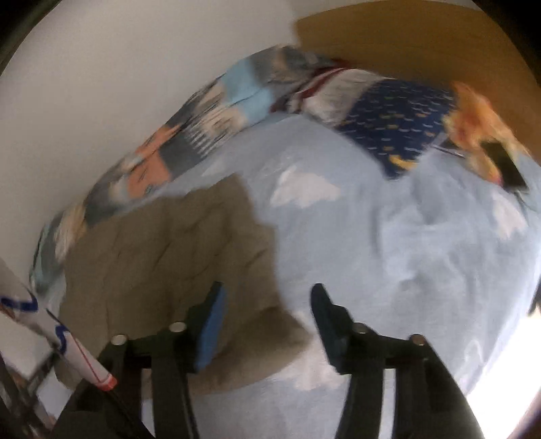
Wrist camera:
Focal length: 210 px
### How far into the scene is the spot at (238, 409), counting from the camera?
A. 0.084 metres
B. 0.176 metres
B

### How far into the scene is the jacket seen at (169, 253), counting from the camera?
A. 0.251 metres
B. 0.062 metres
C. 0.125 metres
A

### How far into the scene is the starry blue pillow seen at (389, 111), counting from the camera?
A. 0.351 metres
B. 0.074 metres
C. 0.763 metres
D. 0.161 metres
A

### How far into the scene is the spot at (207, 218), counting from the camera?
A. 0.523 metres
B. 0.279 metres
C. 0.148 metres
B

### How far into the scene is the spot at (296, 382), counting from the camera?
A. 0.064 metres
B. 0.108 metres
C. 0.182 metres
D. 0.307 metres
C

